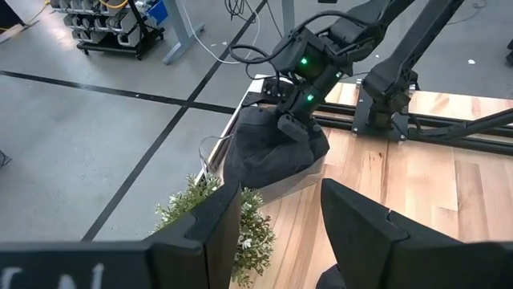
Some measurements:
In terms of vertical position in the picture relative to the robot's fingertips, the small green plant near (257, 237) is further down.
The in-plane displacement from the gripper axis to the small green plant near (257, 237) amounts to 1.2 cm to the left and 20.3 cm down.
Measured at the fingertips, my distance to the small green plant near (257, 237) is 30.1 cm.
